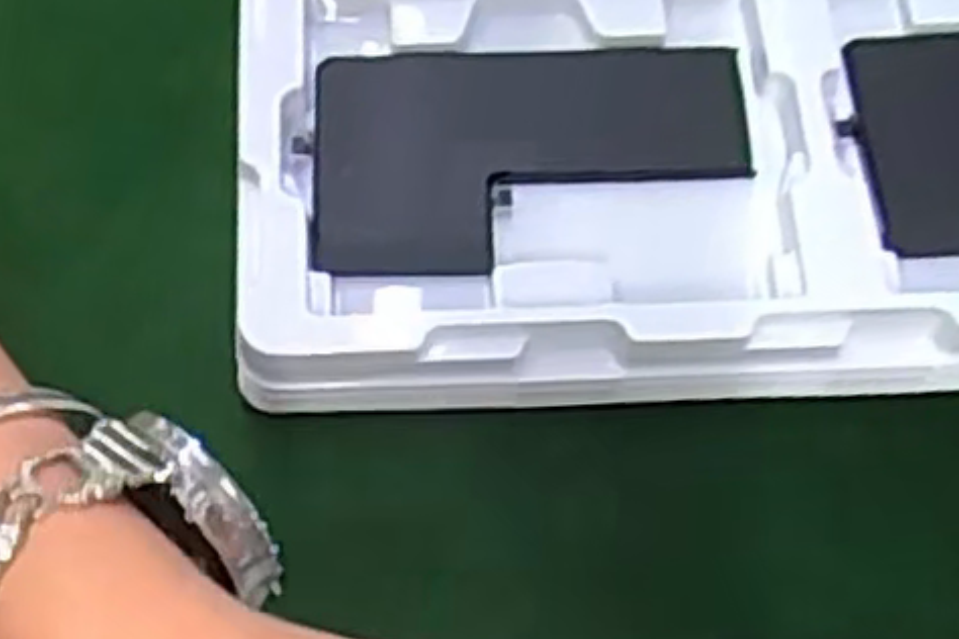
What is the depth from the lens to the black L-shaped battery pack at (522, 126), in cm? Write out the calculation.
Edges: (311, 168), (750, 157)
Actual size across the line of sight ≈ 10.8 cm
Size in pixels = sqrt((750 - 311)^2 + (168 - 157)^2) = 439 px
Focal length ≈ 1400 px
Depth = focal length * actual size / size in pixels = 1400 * 10.8 / 439 = 34.4 cm
